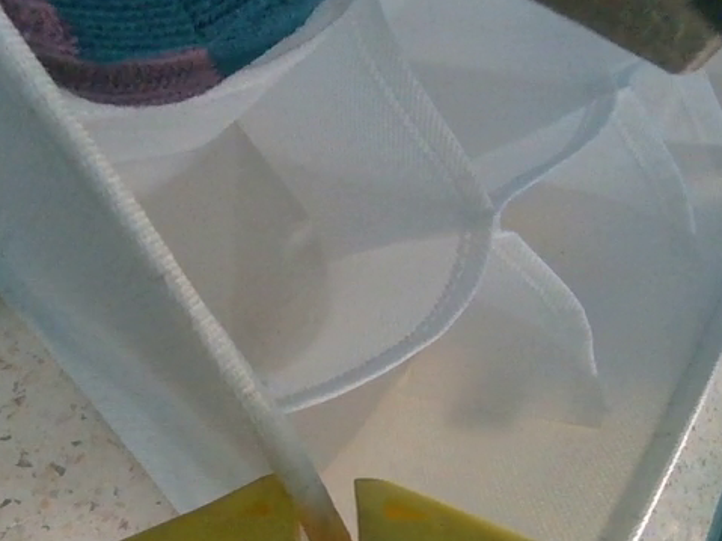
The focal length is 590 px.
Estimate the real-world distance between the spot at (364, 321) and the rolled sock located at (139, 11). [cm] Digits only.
15.5
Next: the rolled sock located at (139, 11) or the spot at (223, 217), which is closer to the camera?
rolled sock located at (139, 11)
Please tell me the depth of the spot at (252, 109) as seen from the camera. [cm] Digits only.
21.1
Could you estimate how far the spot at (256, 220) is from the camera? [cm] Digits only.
20.4
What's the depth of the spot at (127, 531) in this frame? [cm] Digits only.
15.9
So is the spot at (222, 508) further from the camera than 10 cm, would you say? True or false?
False.
